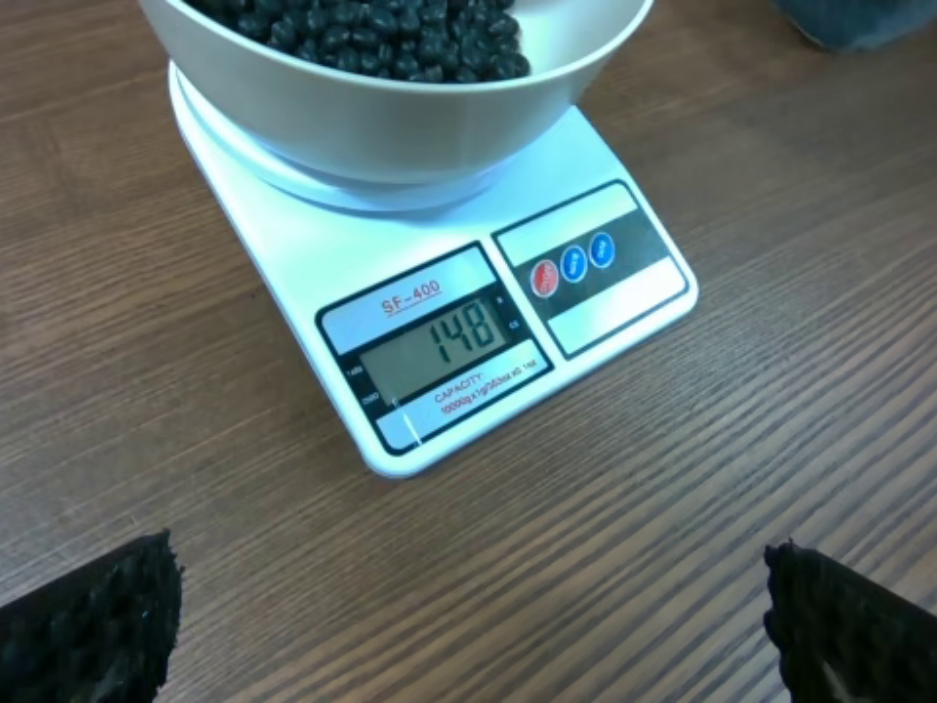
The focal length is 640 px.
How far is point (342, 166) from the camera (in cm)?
18.9
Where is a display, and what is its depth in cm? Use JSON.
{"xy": [461, 334], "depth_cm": 22.4}
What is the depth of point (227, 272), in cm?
23.5
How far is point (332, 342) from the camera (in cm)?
21.1
